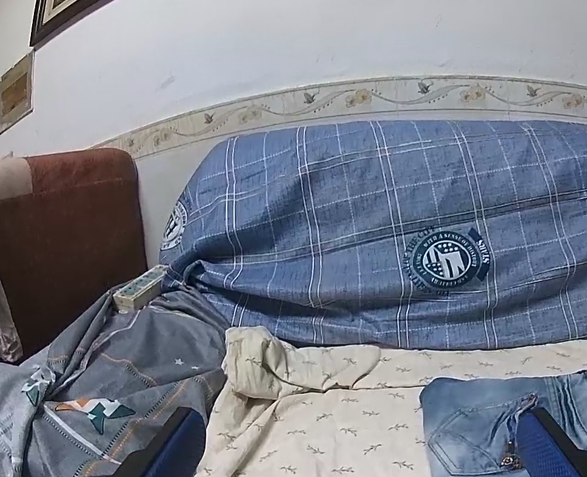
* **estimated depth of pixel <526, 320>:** 54.6 cm.
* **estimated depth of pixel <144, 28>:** 104.6 cm.
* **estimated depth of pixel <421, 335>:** 59.3 cm.
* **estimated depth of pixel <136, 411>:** 41.3 cm.
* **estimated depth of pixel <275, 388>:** 53.8 cm.
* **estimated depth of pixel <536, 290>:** 54.4 cm.
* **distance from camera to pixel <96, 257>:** 92.6 cm.
